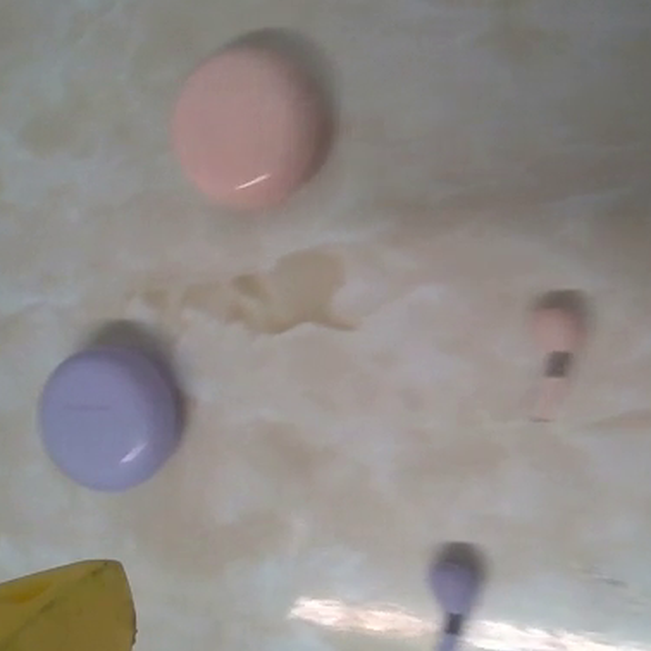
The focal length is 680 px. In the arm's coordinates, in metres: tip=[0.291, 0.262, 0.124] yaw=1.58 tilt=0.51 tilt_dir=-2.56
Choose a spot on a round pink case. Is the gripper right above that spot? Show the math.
Round pink case: pixel (252, 114)
Going straight down, the gripper lands at: (541, 445)
Gap right in the image ≈ -0.083 m
Gap up in the image ≈ 0.100 m
Image right, in the arm's axes = (cos(yaw), sin(yaw)) = (cos(1.58), sin(1.58)) = (-0.009, 1.000)
Image up, in the arm's axes = (-sin(yaw), cos(yaw)) = (-1.000, -0.009)
Move = gap right × image right + gap up × image up = -0.083 × (-0.009, 1.000) + 0.100 × (-1.000, -0.009) = (-0.099, -0.084) m
Goal = tip + move = (0.291, 0.262) + (-0.099, -0.084) = (0.192, 0.178) m
Length of the move = √((-0.099)² + (-0.084)²) = 0.130 m
Lined up (within 0.02 m)? 0.130 ≥ 0.02, so no
